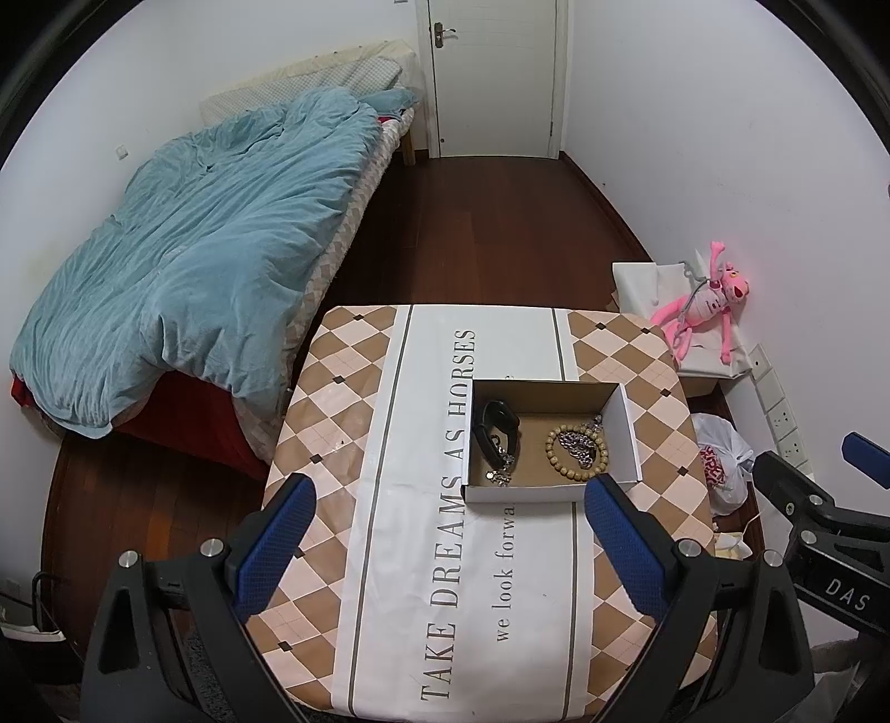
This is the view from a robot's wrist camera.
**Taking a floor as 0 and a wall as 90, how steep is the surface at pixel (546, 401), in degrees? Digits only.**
88

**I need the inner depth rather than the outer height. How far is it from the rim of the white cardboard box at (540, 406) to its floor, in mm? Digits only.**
69

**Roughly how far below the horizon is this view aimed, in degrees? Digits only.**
52

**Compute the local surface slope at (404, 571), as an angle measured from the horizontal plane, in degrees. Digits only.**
0

